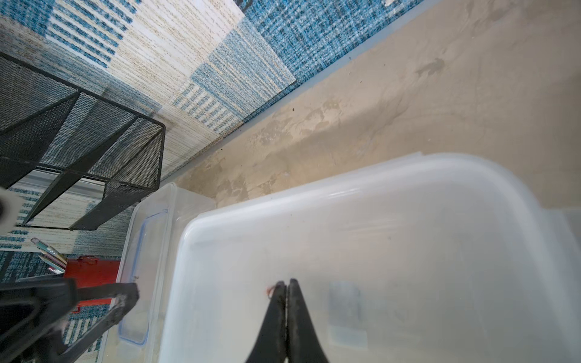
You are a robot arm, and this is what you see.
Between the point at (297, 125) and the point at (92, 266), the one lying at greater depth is the point at (92, 266).
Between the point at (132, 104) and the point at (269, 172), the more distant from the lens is the point at (132, 104).
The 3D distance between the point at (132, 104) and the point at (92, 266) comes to 37 centimetres.
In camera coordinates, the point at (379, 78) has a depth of 24 centimetres.
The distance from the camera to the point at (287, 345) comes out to 7 centimetres.
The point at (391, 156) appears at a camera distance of 21 centimetres.
